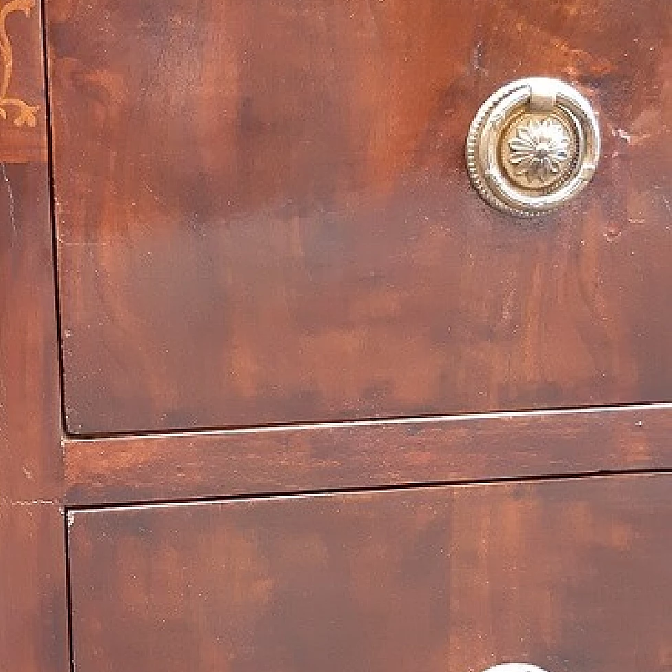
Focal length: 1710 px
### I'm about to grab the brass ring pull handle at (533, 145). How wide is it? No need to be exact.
5 centimetres.

